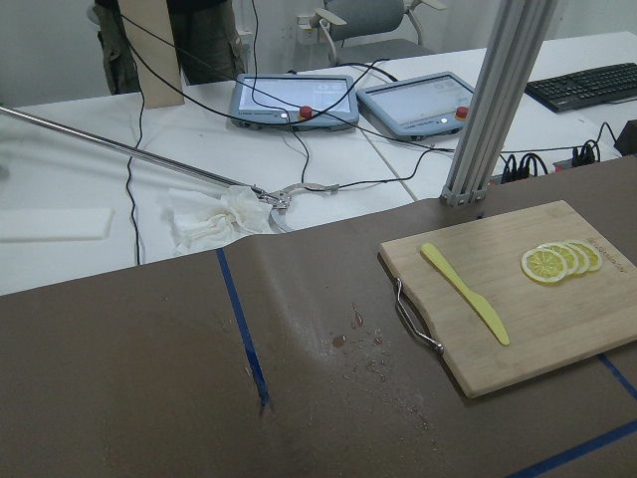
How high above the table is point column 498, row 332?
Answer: 1.8 cm
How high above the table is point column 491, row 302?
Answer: 1.7 cm
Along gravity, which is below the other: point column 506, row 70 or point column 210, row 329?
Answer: point column 210, row 329
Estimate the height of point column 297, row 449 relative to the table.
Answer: 0.0 cm
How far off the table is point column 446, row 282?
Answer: 1.6 cm
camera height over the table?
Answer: 48.1 cm
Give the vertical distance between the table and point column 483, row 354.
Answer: 1.7 cm
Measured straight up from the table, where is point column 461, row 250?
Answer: 1.6 cm
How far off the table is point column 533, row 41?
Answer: 26.0 cm
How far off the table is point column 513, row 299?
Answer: 1.6 cm
